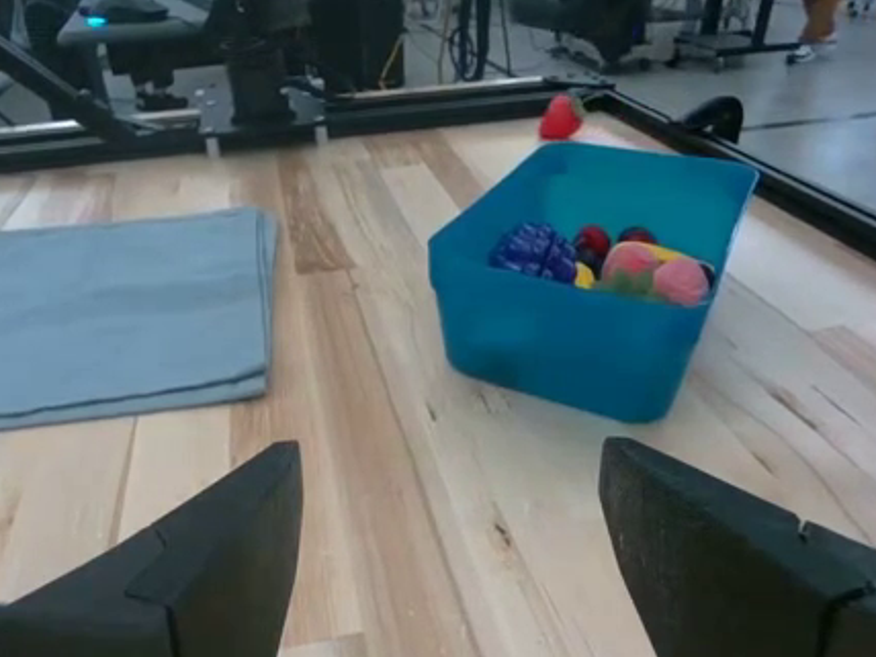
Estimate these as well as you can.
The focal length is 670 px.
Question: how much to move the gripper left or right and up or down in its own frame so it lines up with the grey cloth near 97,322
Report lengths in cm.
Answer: left: 18.3 cm; down: 6.7 cm

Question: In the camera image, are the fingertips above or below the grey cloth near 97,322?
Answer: below

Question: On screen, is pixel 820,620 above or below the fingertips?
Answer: below

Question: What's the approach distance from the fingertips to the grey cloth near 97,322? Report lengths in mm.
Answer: roughly 273 mm

